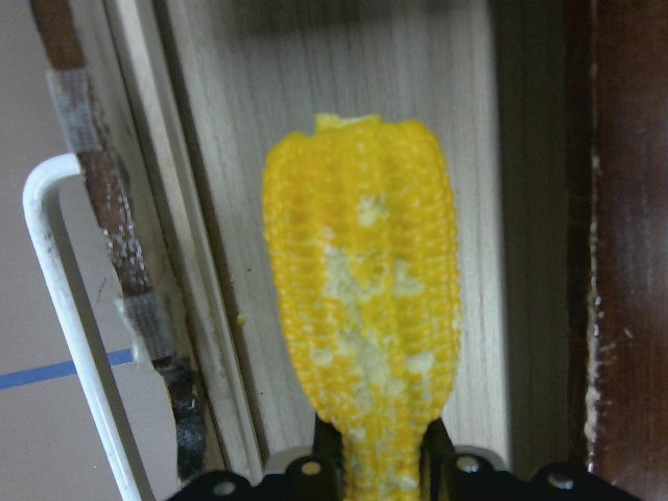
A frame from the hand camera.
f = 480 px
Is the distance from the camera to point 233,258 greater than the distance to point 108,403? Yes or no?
yes

